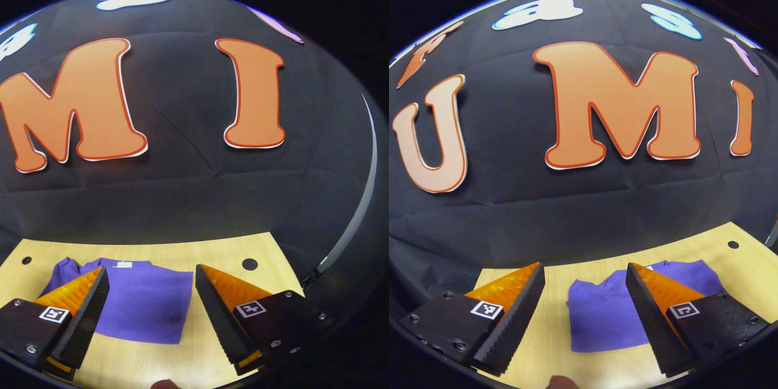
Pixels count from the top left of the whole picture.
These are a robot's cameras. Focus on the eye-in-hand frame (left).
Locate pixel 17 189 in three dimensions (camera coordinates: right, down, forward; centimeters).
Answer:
(-50.6, -2.4, 31.3)

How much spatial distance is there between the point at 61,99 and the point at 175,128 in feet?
0.77

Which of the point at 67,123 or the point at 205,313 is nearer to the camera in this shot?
the point at 67,123

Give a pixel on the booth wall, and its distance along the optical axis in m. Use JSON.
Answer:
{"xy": [176, 199], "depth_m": 0.445}

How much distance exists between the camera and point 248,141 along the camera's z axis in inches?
14.21

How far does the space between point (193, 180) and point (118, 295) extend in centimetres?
40.2

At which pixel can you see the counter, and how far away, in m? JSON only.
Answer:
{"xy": [230, 254], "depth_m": 0.558}

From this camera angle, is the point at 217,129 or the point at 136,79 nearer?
the point at 136,79

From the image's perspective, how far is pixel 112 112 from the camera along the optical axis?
10.29 inches

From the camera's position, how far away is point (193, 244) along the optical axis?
60.1 centimetres

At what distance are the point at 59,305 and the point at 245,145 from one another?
41.4 cm

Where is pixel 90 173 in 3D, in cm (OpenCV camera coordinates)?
(-23.0, -5.7, 33.9)

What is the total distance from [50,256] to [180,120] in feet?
2.25

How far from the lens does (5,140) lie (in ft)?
0.69

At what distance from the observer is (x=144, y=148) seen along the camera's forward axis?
12.84 inches

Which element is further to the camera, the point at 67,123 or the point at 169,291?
the point at 169,291

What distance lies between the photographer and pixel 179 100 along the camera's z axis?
278 mm

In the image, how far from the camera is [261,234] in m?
0.64

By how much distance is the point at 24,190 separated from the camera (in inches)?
12.70
